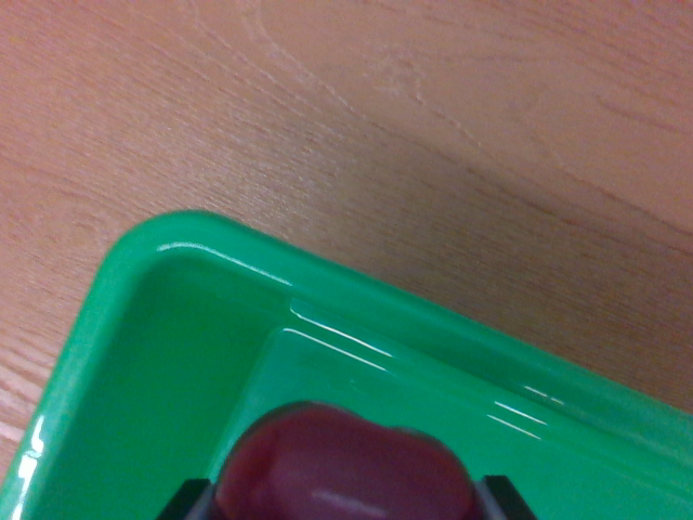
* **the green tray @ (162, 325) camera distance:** 20 cm
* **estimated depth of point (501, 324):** 30 cm
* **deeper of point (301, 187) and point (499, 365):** point (301, 187)
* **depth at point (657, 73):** 30 cm
